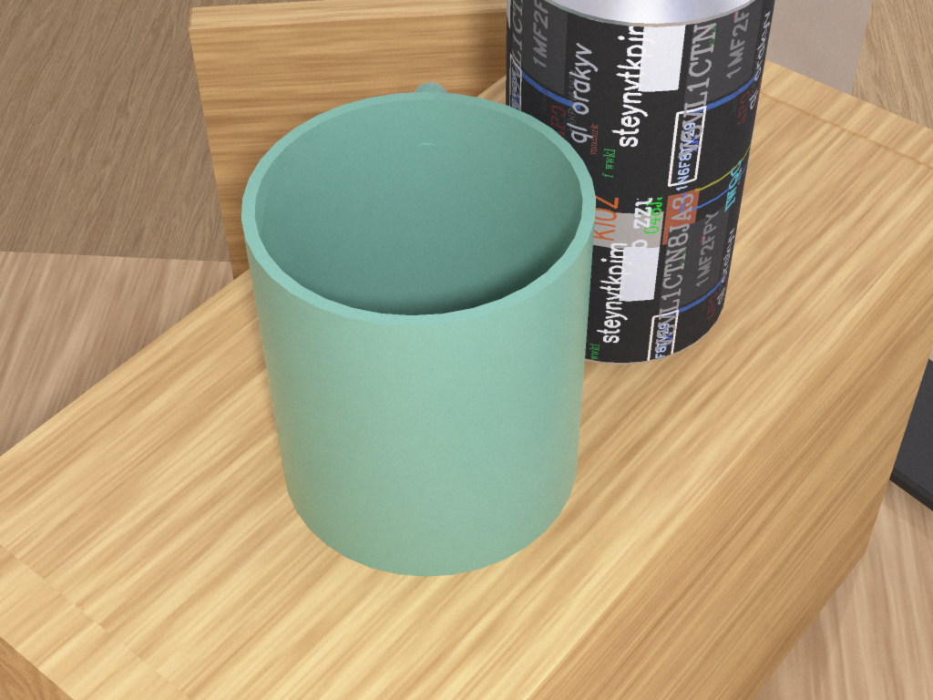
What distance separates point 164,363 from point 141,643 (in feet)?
0.31

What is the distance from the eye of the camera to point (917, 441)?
0.66 metres

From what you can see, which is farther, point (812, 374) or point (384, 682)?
point (812, 374)

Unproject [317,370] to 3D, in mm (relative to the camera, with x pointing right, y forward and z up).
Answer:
(-33, 319, -5)

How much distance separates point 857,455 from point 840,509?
3.1cm

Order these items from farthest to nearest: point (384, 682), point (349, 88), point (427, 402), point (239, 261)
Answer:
point (239, 261)
point (349, 88)
point (384, 682)
point (427, 402)

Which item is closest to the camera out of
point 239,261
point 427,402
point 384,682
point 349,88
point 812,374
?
point 427,402

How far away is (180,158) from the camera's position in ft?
6.98

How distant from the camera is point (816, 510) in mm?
503

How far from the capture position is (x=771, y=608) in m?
0.52

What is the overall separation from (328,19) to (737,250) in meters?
0.19

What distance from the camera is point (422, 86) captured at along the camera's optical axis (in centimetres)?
37.7

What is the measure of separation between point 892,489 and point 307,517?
0.36 metres

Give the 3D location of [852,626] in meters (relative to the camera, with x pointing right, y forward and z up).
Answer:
(0.161, 0.599, -0.115)

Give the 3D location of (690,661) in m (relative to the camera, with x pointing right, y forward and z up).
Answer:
(0.071, 0.457, -0.099)

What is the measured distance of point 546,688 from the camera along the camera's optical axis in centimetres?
34.9

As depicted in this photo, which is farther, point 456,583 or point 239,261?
point 239,261

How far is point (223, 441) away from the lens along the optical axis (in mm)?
396

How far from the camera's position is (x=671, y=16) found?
32.5 centimetres

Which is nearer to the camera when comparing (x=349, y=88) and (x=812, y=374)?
(x=812, y=374)

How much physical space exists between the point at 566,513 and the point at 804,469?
0.12 meters

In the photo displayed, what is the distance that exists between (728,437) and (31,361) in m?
0.42

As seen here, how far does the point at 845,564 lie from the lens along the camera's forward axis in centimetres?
59.9
